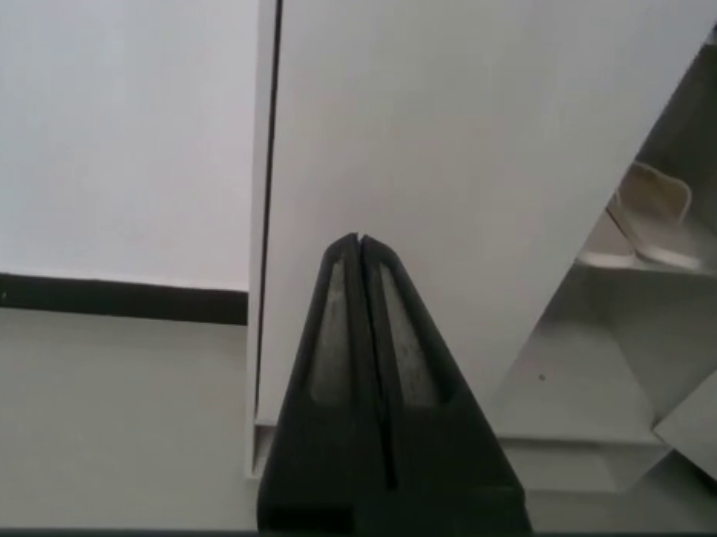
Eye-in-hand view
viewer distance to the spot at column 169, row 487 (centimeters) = 67
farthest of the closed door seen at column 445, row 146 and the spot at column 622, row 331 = spot at column 622, row 331
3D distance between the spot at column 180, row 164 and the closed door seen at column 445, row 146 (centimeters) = 46
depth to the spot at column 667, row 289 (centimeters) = 72
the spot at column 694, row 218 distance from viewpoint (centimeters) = 66
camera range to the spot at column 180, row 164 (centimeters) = 68
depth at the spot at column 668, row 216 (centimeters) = 62
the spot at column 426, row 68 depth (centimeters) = 31
